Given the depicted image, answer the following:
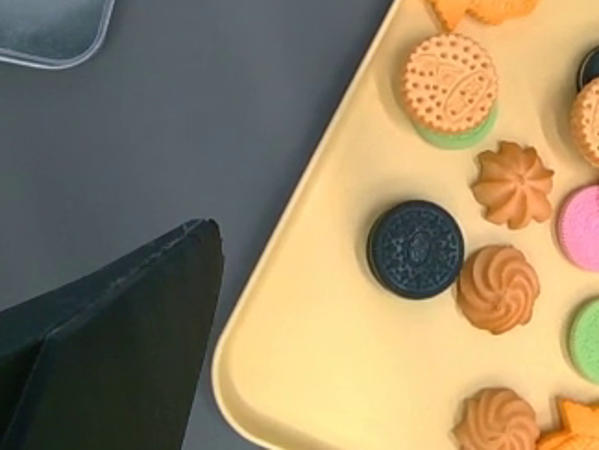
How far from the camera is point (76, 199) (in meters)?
0.325

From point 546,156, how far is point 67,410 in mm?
301

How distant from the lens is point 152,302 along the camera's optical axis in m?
0.121

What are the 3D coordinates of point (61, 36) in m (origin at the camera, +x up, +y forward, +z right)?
(0.081, 0.320, -0.100)

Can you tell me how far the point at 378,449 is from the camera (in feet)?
1.117

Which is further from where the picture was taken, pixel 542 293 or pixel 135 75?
pixel 542 293

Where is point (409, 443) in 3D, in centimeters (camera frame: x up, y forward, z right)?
(-10.0, 34.2, 5.2)

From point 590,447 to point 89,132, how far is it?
0.271 metres

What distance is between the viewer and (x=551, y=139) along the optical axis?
35.1 centimetres

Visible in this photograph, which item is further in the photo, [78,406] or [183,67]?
[183,67]

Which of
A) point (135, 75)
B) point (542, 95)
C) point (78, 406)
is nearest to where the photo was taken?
point (78, 406)

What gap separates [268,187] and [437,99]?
0.285 feet

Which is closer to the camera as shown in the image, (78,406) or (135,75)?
(78,406)

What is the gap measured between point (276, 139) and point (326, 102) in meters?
0.029

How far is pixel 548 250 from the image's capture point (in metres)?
0.351

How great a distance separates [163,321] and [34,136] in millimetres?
223

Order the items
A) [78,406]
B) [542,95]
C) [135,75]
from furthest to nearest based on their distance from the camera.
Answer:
[542,95] > [135,75] > [78,406]

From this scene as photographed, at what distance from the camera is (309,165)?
0.325 metres

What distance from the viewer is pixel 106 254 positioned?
327 millimetres

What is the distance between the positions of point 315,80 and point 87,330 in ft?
0.826

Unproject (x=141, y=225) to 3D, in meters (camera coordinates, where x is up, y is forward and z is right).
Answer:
(0.001, 0.328, -0.067)

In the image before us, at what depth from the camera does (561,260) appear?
1.154 ft

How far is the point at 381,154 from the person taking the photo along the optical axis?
340 mm
